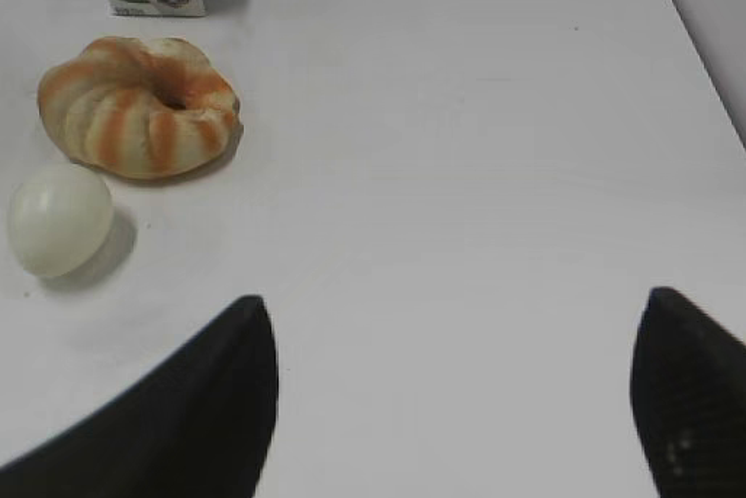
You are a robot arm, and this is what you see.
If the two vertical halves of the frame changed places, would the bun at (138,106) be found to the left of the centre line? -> no
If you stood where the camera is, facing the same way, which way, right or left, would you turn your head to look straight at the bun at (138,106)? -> left
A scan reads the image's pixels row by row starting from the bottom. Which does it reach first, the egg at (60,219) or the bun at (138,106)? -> the egg
